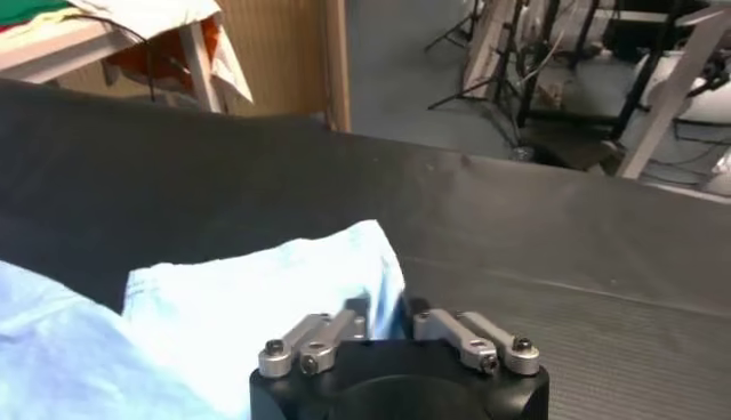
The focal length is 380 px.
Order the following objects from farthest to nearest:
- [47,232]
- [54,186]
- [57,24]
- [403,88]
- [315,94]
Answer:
[403,88], [315,94], [57,24], [54,186], [47,232]

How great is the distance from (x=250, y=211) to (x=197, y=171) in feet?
0.26

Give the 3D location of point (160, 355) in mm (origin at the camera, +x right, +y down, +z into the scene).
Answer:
(-120, 82, 217)

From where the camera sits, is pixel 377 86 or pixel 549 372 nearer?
pixel 549 372

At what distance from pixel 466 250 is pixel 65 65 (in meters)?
0.76

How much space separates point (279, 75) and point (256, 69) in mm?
108

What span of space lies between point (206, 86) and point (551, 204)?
0.98m

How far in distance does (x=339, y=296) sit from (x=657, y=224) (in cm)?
24.7

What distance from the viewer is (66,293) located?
229 millimetres

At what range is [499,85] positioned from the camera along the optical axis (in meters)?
1.87

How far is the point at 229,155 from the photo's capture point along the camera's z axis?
34.7 centimetres

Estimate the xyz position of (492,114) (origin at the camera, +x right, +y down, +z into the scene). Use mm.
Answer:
(716, -570, 2135)

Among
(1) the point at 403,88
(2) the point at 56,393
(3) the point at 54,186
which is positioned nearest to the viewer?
(2) the point at 56,393

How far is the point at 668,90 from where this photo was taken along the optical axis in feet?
3.85

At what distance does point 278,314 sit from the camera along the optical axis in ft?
0.79

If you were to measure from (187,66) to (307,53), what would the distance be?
0.82 meters

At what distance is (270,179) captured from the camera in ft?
1.05

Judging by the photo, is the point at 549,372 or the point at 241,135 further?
the point at 241,135

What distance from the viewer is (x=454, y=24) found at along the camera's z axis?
3.40 meters

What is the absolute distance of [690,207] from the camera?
29.8 cm

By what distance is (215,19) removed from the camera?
0.95 metres

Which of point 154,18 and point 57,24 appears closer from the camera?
point 57,24

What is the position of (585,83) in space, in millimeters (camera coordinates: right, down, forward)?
(1459, -875, 2490)
